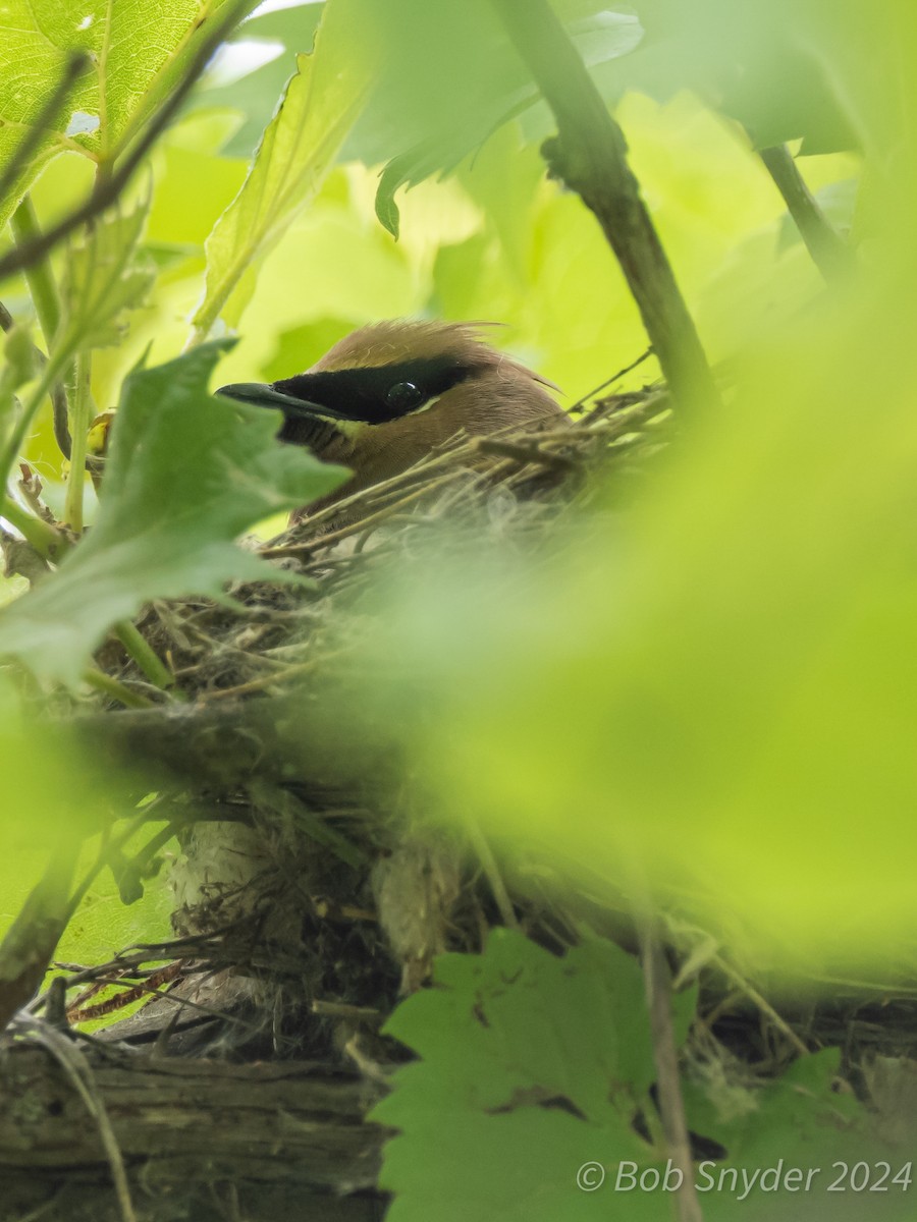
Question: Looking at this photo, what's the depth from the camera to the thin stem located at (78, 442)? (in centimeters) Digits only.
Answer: 26.1

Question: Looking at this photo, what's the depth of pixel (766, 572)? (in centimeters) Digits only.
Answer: 14.4

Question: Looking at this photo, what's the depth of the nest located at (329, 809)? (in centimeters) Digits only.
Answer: 26.1

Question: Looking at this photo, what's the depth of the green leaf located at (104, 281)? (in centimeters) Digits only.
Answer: 21.3

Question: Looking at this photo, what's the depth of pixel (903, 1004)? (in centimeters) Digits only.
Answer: 26.4

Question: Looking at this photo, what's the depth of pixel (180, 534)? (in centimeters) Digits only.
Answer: 20.8

